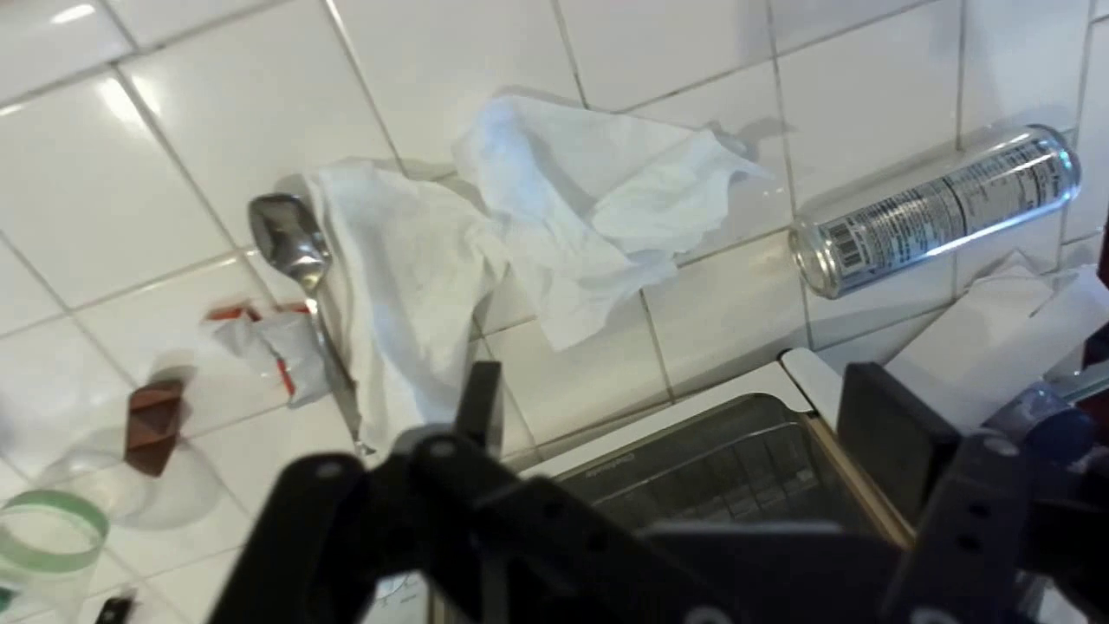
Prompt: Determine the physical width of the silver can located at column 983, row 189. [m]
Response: ~0.055 m

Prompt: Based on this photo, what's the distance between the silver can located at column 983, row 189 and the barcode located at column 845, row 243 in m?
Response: ~0.087 m

